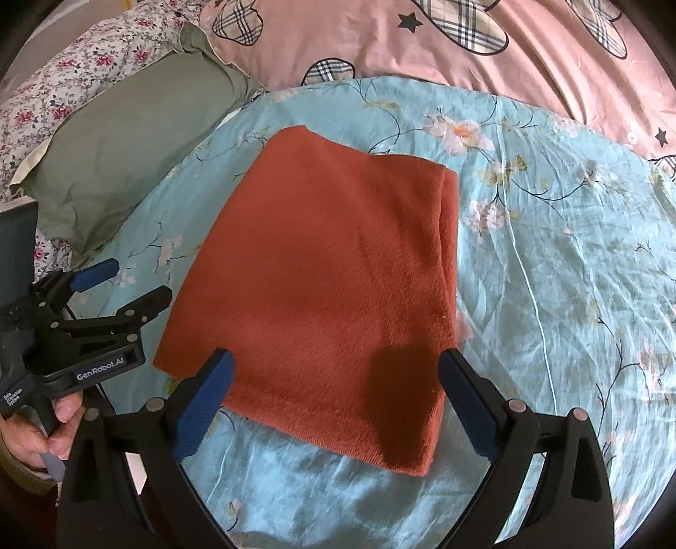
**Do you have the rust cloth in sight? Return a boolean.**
true

